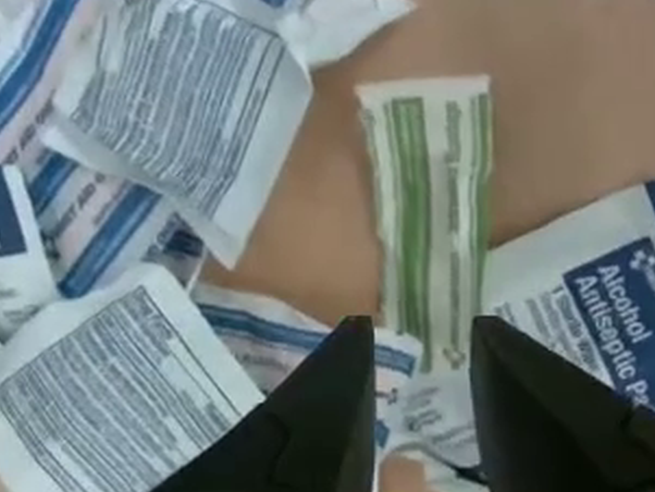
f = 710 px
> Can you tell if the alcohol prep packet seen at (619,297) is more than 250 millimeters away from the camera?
no
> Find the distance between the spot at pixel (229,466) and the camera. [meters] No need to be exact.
0.06 meters
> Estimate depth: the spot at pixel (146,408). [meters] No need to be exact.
0.14 meters
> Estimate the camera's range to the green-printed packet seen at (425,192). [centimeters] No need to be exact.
14 centimeters
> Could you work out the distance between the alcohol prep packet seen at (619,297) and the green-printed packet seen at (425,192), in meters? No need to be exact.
0.04 meters
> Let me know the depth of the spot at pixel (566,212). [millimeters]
133 millimeters
